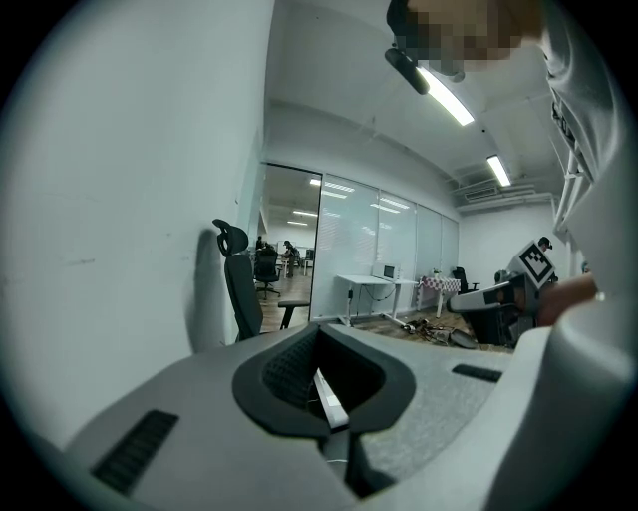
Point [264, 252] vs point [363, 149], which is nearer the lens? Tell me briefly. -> Looks like point [363, 149].
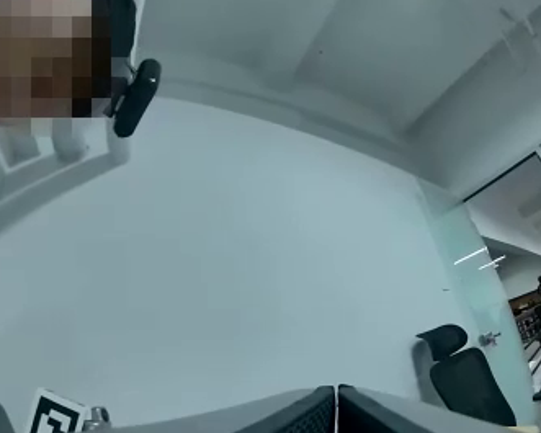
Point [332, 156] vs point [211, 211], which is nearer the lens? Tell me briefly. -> Looks like point [211, 211].
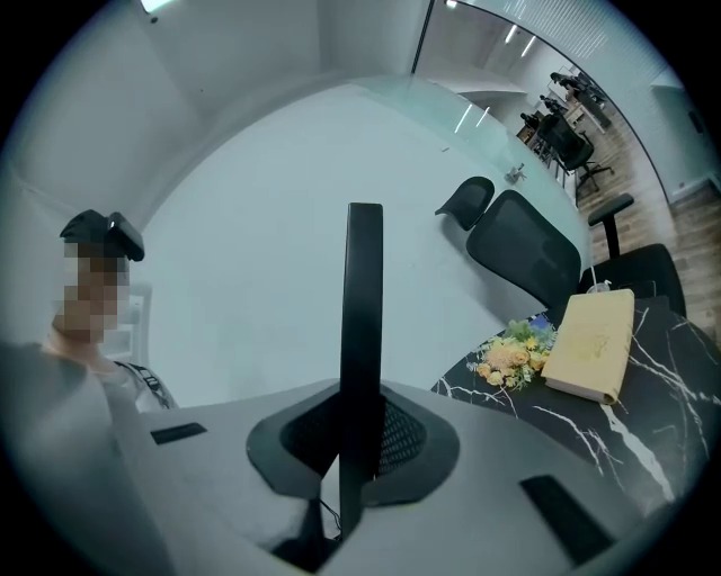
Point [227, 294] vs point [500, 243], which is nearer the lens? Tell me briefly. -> Looks like point [500, 243].
